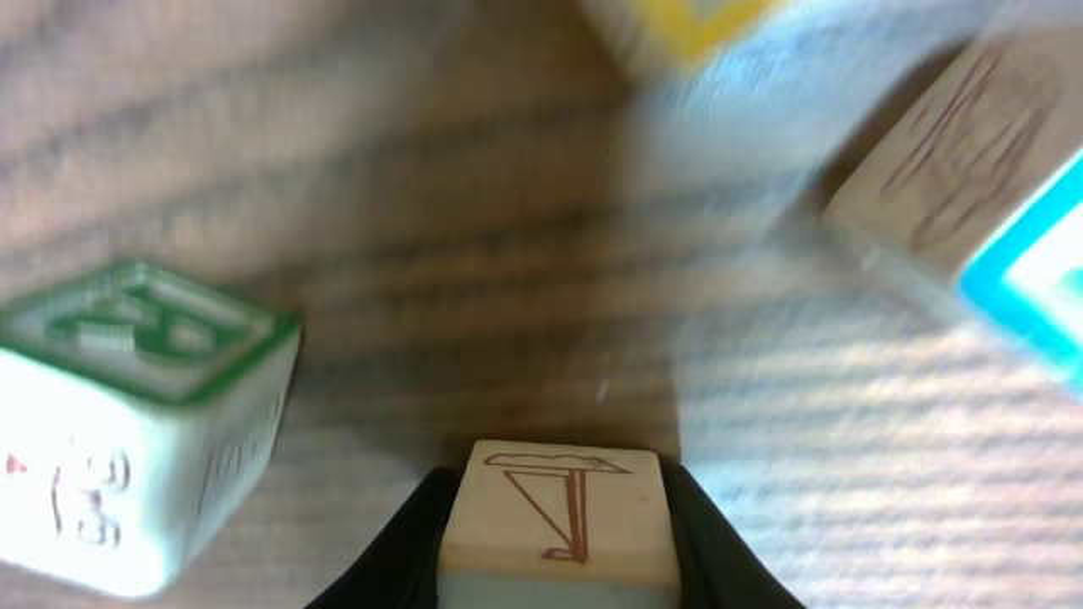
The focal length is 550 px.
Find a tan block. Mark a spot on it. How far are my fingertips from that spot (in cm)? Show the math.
Where the fingertips would meet: at (537, 500), depth ≈ 9.5 cm
Tan block: at (559, 533), depth ≈ 7.5 cm
Ahead = object depth - fingertip depth = 7.5 - 9.5 = -2.0 cm
Right of the fingertips ≈ 0.3 cm
Down from the fingertips ≈ -0.3 cm
Straight-line distance = √(ahead² + right² + down²) = √((-2.0)² + 0.3² + (-0.3)²) = 2.0 cm
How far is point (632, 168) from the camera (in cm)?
7.8
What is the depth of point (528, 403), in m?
0.092
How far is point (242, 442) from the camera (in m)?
0.080
